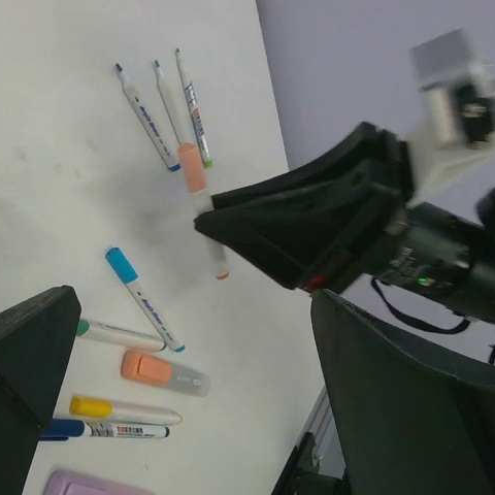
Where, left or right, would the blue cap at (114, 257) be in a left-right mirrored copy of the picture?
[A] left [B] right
B

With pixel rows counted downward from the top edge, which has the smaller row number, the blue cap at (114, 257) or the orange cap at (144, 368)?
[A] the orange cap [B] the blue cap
B

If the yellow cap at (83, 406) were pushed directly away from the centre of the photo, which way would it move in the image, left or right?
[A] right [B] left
B

